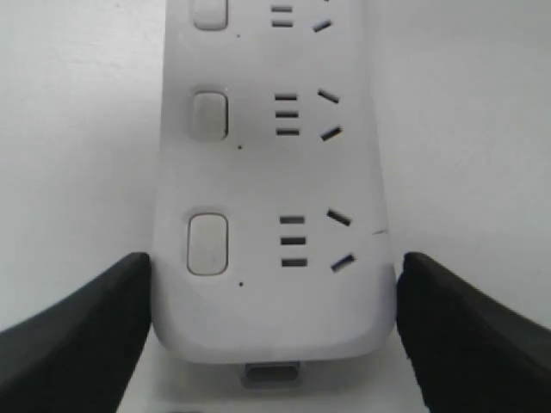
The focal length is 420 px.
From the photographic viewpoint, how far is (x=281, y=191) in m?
0.132

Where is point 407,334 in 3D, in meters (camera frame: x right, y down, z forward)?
(0.037, 0.041, 0.119)

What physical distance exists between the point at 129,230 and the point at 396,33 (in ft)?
0.463

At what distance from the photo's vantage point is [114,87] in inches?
6.78

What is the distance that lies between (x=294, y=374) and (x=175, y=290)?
50 mm

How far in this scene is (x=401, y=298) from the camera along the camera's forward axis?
0.124m

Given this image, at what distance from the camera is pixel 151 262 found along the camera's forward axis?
0.122 metres

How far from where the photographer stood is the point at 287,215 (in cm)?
13.0

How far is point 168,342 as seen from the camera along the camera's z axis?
0.381ft

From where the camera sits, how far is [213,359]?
11.4 cm

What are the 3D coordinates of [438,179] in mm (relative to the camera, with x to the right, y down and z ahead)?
(65, -3, 169)

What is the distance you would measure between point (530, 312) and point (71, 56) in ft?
0.665

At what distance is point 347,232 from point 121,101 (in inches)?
4.12

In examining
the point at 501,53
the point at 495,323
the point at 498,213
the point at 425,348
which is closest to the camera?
the point at 495,323

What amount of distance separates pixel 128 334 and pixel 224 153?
60 millimetres

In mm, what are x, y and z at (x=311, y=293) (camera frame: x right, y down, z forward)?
(11, 31, 122)

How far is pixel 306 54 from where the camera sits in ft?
0.498

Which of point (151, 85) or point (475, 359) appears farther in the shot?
point (151, 85)

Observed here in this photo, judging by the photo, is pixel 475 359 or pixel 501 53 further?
pixel 501 53

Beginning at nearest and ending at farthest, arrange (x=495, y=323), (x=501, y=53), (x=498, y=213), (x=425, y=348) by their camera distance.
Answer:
(x=495, y=323)
(x=425, y=348)
(x=498, y=213)
(x=501, y=53)

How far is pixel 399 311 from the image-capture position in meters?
0.124

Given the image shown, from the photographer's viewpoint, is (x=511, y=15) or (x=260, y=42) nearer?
(x=260, y=42)

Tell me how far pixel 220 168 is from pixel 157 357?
0.217 ft
